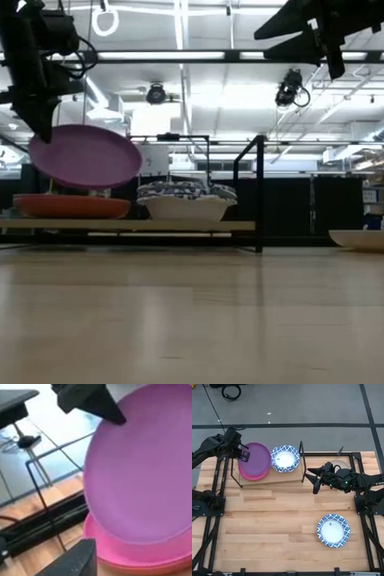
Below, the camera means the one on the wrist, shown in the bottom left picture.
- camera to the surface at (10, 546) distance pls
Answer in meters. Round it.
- about 0.66 m
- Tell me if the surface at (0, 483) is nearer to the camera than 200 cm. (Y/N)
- N
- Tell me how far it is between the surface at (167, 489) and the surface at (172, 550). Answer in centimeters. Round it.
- about 7 cm
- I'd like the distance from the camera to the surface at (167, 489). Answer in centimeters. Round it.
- about 44 cm
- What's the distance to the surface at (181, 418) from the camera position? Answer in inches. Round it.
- about 18 in
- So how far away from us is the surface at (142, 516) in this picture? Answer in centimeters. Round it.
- about 44 cm
